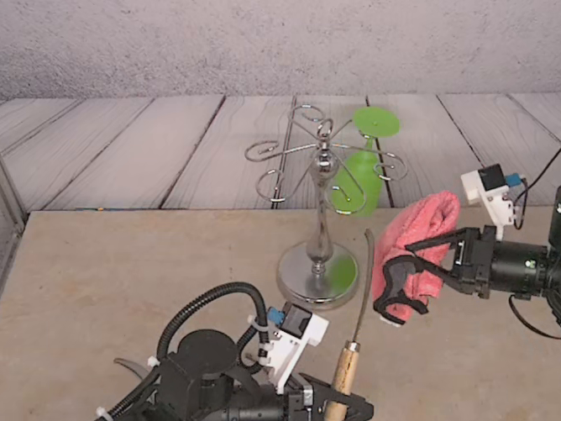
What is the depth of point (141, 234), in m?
1.218
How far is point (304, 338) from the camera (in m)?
0.657
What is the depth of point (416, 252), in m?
0.727
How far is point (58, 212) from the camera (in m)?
1.267
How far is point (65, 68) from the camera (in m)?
1.039
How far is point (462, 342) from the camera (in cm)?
105.1
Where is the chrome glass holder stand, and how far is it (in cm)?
(320, 270), 111.4 cm
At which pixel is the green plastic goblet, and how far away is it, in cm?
(362, 171), 100.7 cm
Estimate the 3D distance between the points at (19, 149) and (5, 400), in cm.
45.9
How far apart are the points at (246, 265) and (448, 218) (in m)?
0.499
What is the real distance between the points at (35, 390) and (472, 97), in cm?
87.0
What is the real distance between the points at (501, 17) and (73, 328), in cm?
85.3
